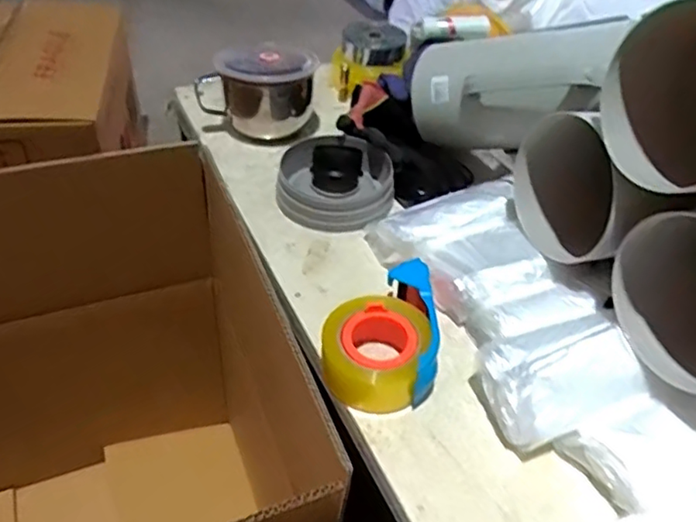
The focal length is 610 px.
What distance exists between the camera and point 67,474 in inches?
43.98

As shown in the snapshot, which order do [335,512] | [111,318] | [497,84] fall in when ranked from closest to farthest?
[335,512] < [497,84] < [111,318]

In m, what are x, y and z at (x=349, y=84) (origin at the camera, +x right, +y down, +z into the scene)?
(0.003, -0.281, 0.971)

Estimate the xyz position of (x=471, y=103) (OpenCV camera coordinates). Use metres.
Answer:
(0.158, -0.202, 0.781)

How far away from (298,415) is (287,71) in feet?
2.277

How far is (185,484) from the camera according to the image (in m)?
1.225

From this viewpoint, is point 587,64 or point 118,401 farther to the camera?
point 118,401

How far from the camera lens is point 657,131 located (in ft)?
1.699

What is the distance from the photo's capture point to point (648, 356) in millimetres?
568

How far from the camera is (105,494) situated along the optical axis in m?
1.166

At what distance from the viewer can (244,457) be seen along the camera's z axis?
1.244m

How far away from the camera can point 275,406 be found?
1206 millimetres

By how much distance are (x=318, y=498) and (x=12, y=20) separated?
124.0 cm

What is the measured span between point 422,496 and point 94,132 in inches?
40.65

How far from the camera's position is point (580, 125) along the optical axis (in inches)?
23.79

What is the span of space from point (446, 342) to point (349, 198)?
0.239 m

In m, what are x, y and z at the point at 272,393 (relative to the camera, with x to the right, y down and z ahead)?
(-0.147, 0.257, 1.187)

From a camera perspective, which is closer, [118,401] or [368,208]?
[368,208]

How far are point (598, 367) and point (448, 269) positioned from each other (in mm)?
185

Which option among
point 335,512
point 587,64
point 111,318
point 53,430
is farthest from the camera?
point 53,430

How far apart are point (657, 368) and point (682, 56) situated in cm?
27.0

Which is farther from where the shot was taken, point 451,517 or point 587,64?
point 587,64

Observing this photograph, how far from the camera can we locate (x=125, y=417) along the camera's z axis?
3.629 ft
